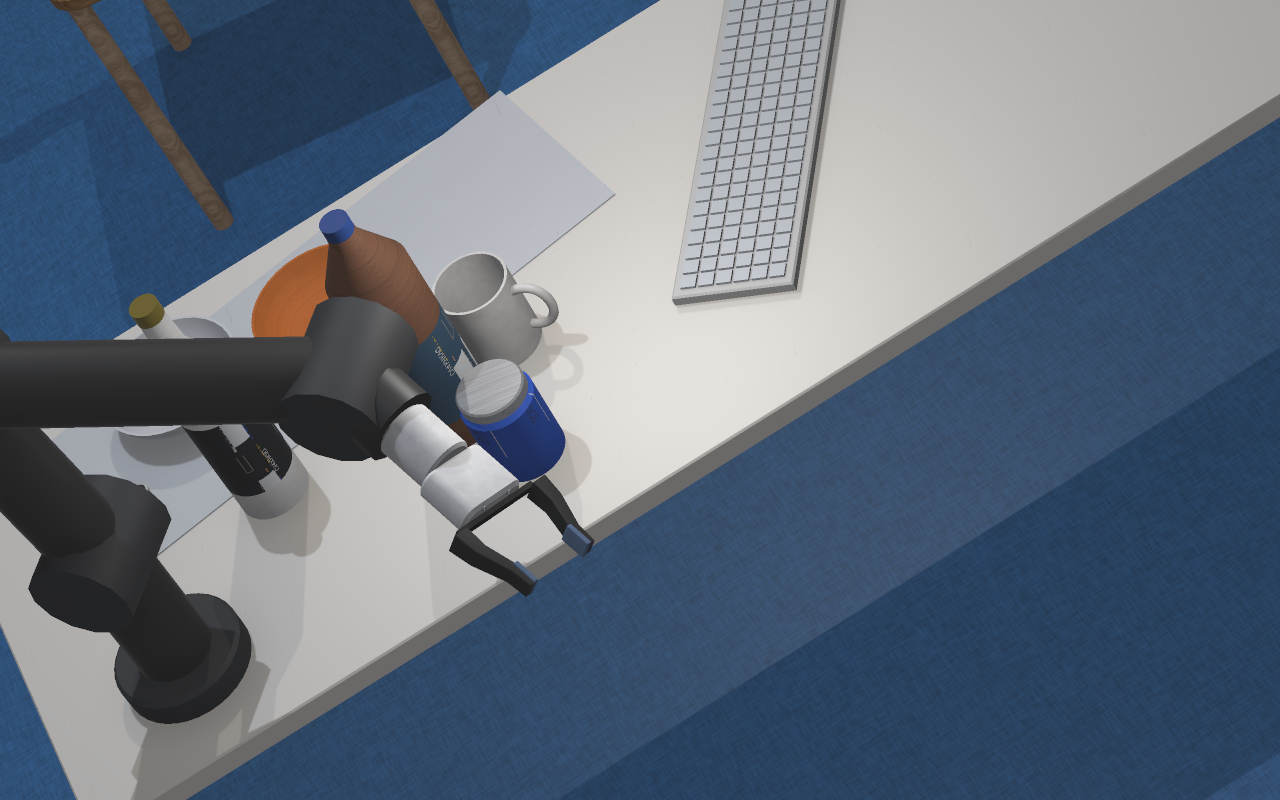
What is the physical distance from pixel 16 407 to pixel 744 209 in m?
0.820

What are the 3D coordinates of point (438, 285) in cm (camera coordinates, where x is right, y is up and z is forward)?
(-20.3, 11.5, 389.1)

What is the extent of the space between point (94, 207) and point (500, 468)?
1.874 m

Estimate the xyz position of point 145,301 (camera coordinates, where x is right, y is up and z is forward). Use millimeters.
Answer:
(-475, 95, 3710)

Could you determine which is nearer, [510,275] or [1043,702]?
[510,275]

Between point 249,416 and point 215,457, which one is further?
point 215,457

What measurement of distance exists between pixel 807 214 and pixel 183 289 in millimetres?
1426

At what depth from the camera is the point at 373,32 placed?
526.9 centimetres

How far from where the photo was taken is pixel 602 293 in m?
3.929

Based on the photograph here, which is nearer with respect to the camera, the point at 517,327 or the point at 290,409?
the point at 290,409

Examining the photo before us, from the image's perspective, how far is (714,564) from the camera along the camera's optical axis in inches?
175.94

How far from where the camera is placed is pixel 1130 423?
172.29 inches

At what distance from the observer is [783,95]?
399.1 centimetres

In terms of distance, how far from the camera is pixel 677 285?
3.878 meters

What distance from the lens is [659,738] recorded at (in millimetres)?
4341

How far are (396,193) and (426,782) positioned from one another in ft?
2.367

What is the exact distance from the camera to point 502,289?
3.848 meters
